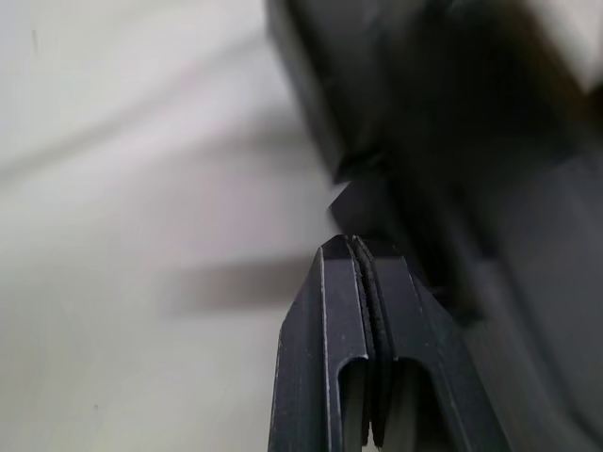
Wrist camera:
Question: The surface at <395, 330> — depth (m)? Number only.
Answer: 0.06

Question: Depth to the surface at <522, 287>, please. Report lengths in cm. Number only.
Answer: 7

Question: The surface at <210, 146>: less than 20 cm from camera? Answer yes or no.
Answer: Yes

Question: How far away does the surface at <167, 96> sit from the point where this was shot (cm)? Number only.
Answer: 13

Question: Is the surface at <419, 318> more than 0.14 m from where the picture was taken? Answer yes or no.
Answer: No

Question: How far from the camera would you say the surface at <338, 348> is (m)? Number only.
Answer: 0.06

